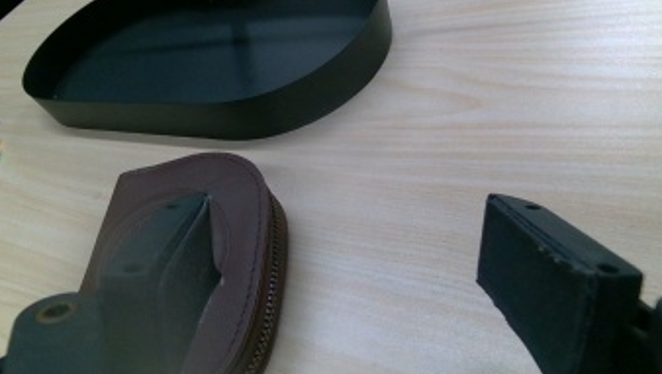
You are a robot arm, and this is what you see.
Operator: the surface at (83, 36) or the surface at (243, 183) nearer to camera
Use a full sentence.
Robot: Comparing the surface at (83, 36) with the surface at (243, 183), the nearer to the camera is the surface at (243, 183).
